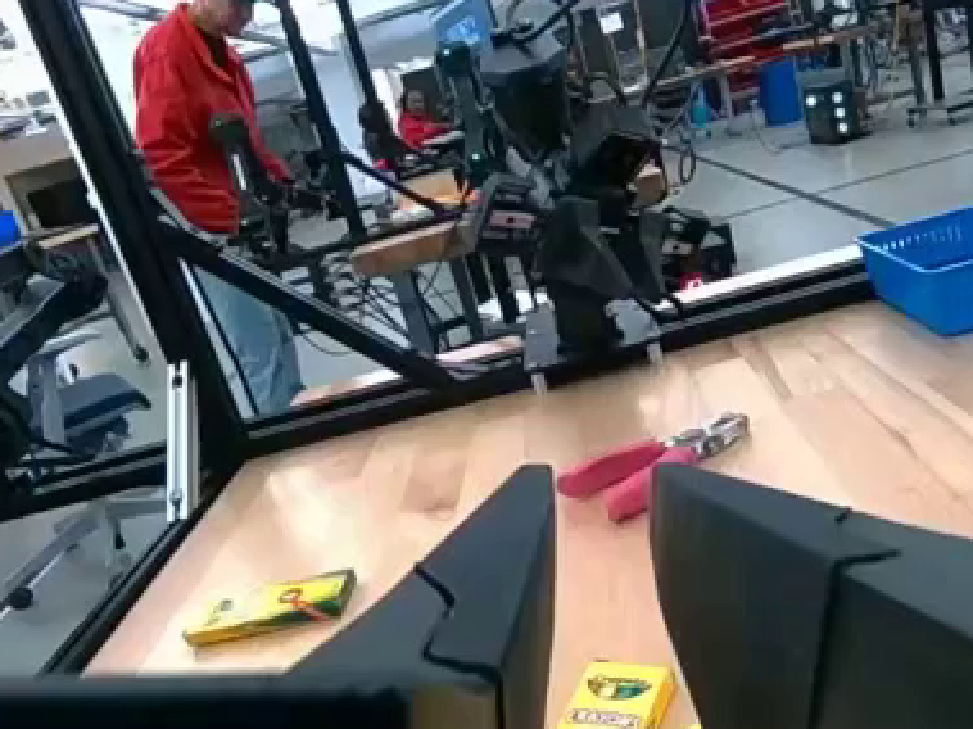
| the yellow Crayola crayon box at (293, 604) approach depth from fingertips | 314 mm |
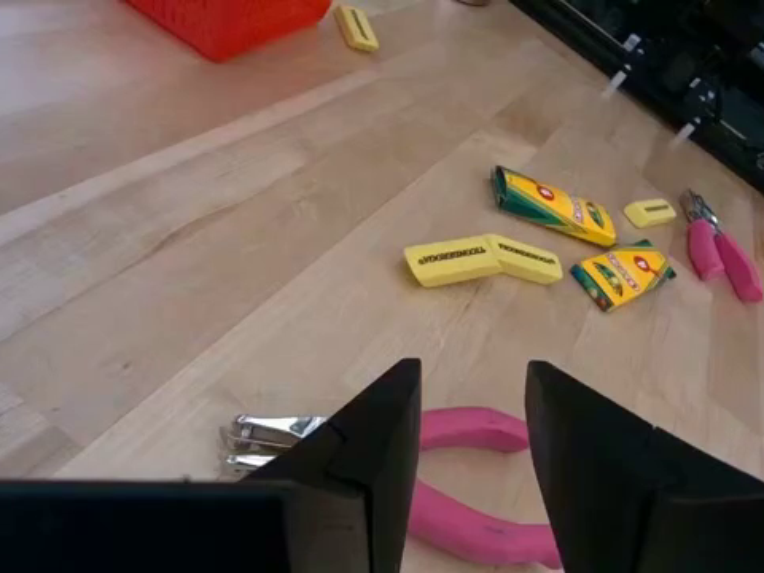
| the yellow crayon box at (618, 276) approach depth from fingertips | 244 mm |
